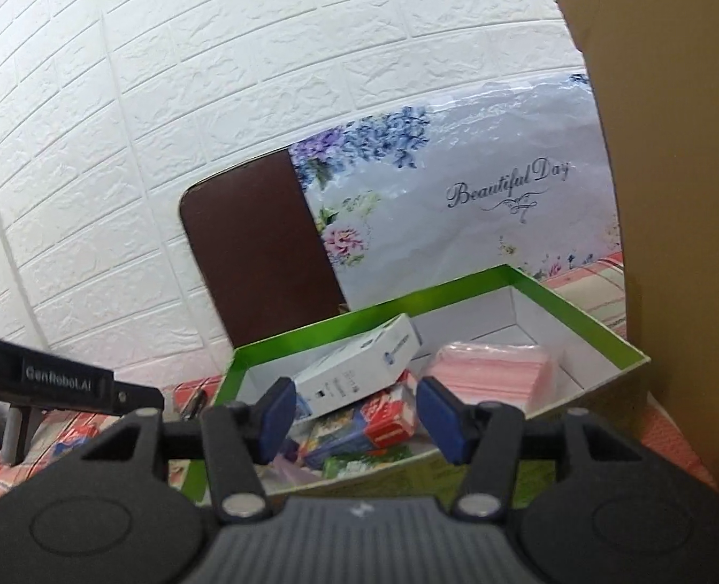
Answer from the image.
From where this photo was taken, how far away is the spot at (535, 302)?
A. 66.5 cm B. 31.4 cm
B. 31.4 cm
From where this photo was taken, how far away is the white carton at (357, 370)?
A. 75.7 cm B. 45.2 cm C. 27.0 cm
C. 27.0 cm
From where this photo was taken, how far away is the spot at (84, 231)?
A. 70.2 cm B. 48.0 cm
B. 48.0 cm
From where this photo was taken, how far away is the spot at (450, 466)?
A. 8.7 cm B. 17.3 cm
B. 17.3 cm
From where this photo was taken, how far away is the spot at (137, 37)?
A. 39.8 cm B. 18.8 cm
A. 39.8 cm
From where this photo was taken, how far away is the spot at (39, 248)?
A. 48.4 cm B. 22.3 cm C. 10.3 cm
A. 48.4 cm
